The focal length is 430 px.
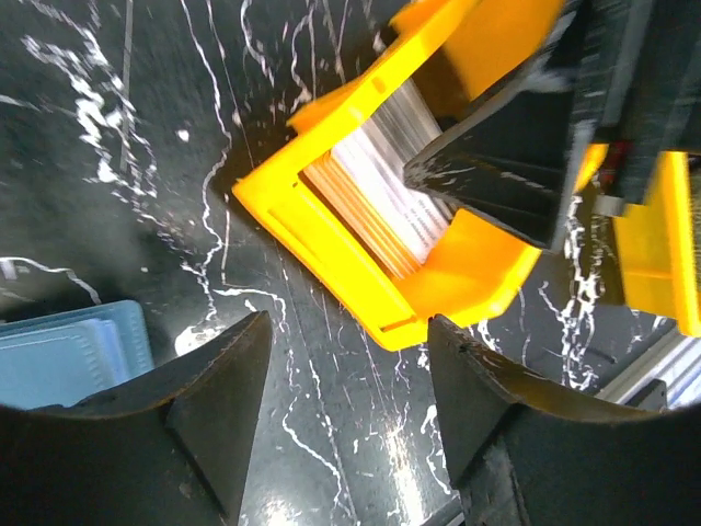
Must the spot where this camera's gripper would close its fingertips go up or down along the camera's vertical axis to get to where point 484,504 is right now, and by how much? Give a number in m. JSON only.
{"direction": "down", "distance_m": 0.028}

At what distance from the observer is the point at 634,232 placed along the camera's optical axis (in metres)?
0.38

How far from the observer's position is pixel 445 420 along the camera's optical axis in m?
0.12

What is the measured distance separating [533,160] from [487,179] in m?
0.02

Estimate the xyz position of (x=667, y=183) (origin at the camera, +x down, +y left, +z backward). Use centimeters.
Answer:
(-6.5, -24.4, -32.7)

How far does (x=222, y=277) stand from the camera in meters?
0.21

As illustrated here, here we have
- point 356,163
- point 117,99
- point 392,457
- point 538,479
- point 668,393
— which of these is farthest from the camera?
point 668,393

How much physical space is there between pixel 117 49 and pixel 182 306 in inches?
4.49

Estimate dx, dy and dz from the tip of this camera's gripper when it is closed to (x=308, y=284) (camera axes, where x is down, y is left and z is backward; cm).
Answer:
(-1.0, 2.2, -8.7)

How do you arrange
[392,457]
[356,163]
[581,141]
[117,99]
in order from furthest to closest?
[392,457] → [356,163] → [117,99] → [581,141]

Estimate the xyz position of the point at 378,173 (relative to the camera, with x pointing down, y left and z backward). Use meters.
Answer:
(-0.049, -0.014, -0.223)

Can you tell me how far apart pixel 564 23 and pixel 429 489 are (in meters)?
0.29

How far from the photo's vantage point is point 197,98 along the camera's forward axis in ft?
0.64

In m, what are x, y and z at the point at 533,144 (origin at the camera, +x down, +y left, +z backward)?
(-0.046, -0.068, -0.159)

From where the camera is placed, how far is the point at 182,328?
8.02 inches

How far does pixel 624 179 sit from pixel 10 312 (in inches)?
9.56

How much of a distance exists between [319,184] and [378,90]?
64 millimetres

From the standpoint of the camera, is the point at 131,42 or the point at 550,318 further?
the point at 550,318

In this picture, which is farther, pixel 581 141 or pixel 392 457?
pixel 392 457

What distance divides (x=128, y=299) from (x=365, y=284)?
0.355ft

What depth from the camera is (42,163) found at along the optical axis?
0.552 ft

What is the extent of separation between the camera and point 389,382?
0.27m

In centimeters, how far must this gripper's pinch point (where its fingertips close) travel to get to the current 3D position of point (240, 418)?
5.1

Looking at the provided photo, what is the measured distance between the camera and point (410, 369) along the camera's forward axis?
0.925 ft

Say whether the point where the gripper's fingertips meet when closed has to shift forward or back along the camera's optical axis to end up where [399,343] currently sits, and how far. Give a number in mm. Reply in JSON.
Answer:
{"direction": "forward", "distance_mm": 78}

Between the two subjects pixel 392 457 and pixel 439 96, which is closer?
pixel 439 96

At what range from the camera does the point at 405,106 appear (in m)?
0.23
